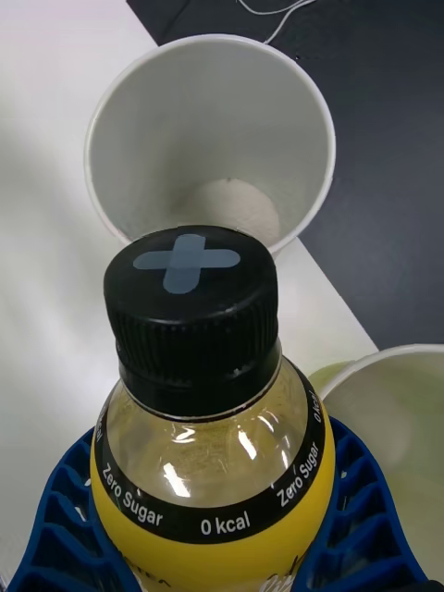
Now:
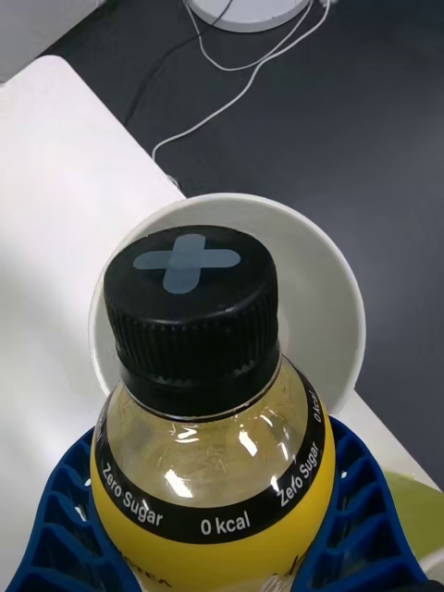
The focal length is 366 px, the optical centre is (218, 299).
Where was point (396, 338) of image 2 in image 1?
[395, 295]
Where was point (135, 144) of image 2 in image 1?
[152, 43]
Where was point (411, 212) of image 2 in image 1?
[426, 173]
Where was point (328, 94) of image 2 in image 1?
[358, 47]
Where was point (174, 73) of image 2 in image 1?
[203, 13]
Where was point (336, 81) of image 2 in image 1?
[368, 34]
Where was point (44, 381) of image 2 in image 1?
[47, 257]
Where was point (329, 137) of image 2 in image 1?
[353, 91]
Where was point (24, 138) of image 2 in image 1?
[45, 29]
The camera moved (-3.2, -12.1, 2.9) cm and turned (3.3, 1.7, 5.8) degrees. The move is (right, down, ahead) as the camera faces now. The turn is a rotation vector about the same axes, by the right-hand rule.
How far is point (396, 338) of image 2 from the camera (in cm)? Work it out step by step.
Same point in image 1: (395, 295)
Lens distortion: small
Without the rotation = (395, 295) rotated by (-3.3, -1.7, -5.8) degrees = (382, 299)
Shift in y = 299 − 338 = -39 px
Pixels from centre = 299 − 299 = 0 px
Depth = (focal length × move down − pixels from centre × move ahead) ÷ shift = (366 × (-12.1) − 0 × 2.9) ÷ (-39) = (-4428.6 − 0) ÷ (-39) = -4428.6 ÷ (-39) = 113.6 cm
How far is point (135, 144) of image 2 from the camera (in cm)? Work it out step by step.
Same point in image 1: (152, 43)
Lens distortion: too large to triangulate
Depth by eye ≈ 56.5 cm
